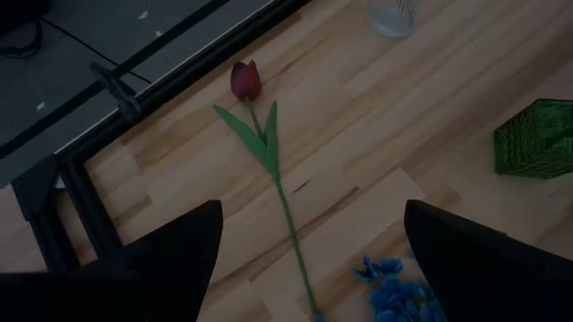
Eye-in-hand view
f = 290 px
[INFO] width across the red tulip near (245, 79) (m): 0.03
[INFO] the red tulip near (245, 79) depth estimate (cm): 35
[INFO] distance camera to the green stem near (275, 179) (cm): 33
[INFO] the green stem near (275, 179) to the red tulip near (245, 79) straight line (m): 0.12
